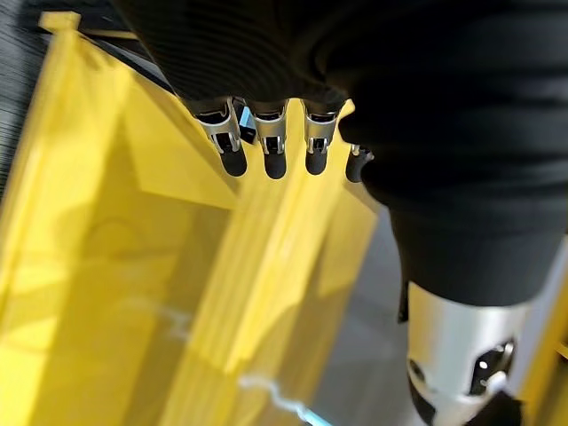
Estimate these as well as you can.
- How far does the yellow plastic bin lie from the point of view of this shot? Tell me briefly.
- Roughly 18.4 in from the viewpoint.
